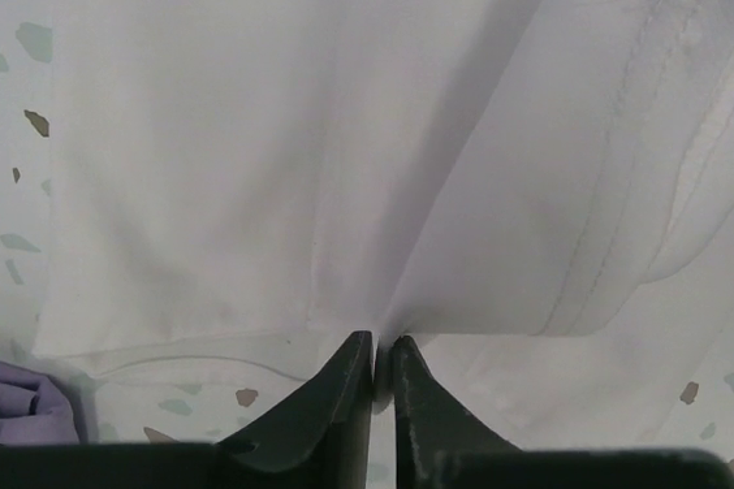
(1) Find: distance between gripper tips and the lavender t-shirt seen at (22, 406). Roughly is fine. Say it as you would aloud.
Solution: Sixteen centimetres
